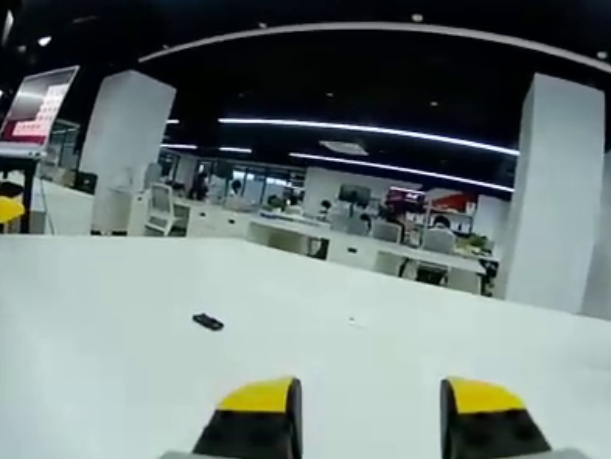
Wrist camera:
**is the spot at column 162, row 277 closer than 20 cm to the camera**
nope

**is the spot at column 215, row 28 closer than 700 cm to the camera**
yep

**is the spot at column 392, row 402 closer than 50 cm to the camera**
yep

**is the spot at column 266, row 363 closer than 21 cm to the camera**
nope

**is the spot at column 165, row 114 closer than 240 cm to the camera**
nope

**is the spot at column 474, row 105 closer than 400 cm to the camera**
yep

